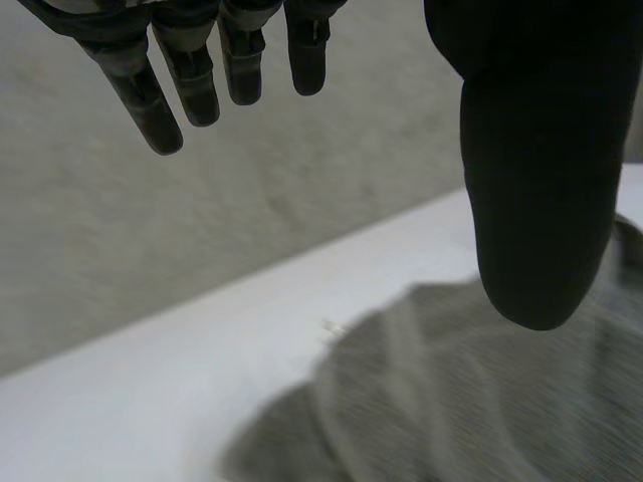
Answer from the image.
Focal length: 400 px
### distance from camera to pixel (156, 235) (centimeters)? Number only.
64.8

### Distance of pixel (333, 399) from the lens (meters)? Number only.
0.362

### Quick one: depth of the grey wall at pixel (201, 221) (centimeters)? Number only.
67.2

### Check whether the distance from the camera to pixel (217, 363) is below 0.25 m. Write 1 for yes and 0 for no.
0

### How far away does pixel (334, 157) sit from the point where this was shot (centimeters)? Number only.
74.5

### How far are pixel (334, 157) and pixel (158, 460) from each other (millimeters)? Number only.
560

